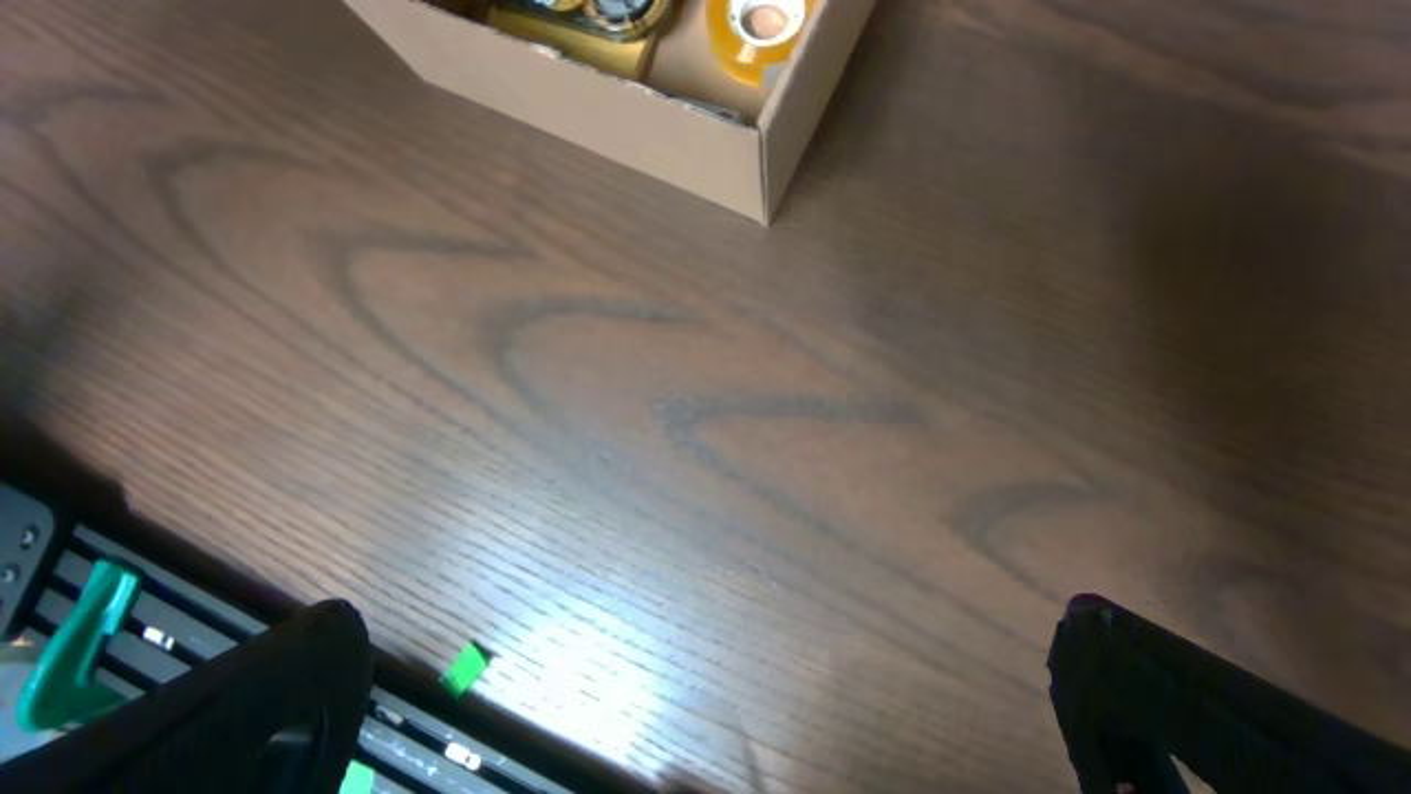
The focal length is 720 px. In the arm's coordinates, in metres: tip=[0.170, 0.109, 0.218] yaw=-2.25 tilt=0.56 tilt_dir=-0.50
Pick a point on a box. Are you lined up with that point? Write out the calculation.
Box: at (728, 155)
Going straight down, the gripper lands at: (755, 533)
Offset right in the picture ≈ -0.008 m
Offset up in the picture ≈ 0.144 m
Picture right, in the arm's axes = (cos(yaw), sin(yaw)) = (cos(-2.25), sin(-2.25)) = (-0.628, -0.778)
Picture up, in the arm's axes = (-sin(yaw), cos(yaw)) = (0.778, -0.628)
Move = offset right × picture right + offset up × picture up = -0.008 × (-0.628, -0.778) + 0.144 × (0.778, -0.628) = (0.117, -0.084) m
Goal = tip + move = (0.170, 0.109) + (0.117, -0.084) = (0.287, 0.025) m
Distance to move = √(0.117² + (-0.084)²) = 0.144 m
Lined up (within 0.02 m)? 0.144 ≥ 0.02, so no
